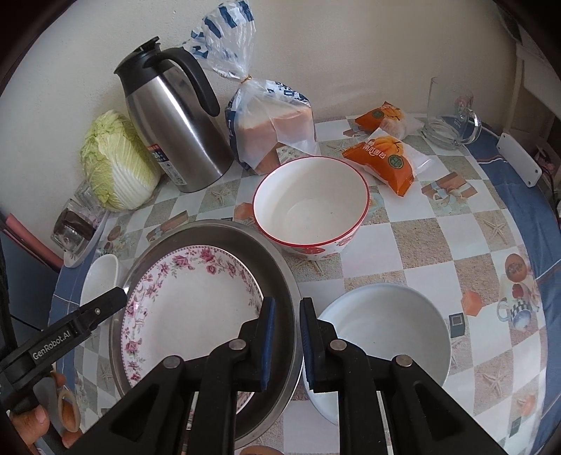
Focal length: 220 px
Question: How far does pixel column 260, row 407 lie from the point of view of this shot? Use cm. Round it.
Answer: 12

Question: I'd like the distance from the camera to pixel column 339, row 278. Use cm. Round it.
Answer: 22

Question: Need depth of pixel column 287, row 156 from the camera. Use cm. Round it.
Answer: 29

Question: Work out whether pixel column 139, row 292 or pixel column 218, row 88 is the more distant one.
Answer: pixel column 218, row 88

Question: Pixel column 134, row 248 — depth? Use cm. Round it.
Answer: 32

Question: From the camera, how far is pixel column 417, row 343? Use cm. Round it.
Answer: 14

